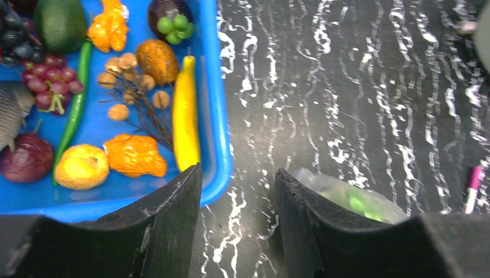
Right now, the blue bin at 72,205 is 195mm from the gripper tips.
Right now, the grey toy fish at 15,95 is 319mm from the gripper tips.
